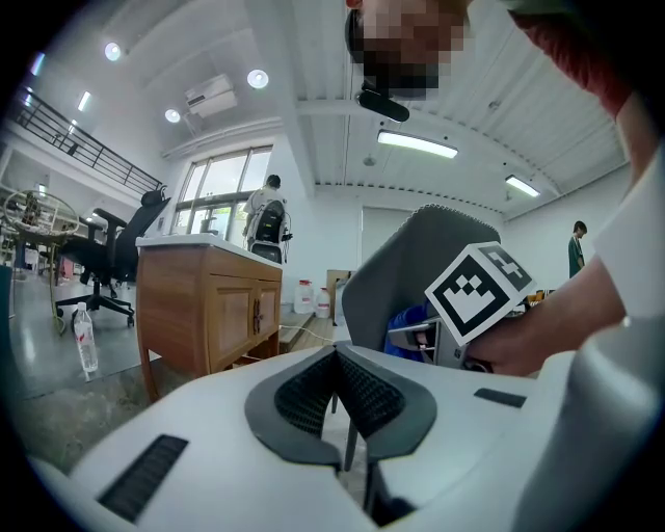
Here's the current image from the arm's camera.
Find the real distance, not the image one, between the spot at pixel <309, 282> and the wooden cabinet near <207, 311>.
2.39 metres
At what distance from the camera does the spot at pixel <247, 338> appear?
0.53 metres
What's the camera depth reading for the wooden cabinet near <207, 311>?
0.33 metres
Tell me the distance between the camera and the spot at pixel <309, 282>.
2.71 metres
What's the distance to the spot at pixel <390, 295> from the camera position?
0.25 metres
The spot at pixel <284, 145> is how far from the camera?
3.43 metres
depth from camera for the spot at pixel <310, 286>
2.61 metres
